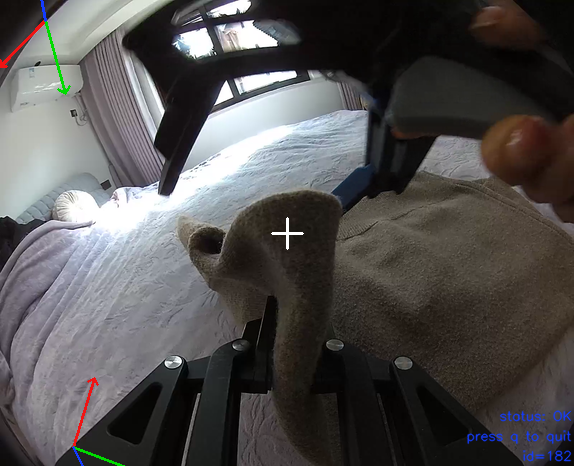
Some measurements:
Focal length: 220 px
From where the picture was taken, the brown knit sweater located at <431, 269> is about 14.7 cm away.
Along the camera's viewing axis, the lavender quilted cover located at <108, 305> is 32.6 cm out.
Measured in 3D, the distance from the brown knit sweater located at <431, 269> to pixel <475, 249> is 5.4 cm.
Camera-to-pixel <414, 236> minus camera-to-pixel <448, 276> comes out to 5.0 cm.
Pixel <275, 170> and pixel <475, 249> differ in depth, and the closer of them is pixel <475, 249>.
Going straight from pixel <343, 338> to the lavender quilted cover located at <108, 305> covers 44.7 cm.
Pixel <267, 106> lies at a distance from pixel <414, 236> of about 180.9 cm.
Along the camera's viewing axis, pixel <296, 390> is 7.1 cm out.
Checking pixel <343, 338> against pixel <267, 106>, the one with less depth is pixel <343, 338>.
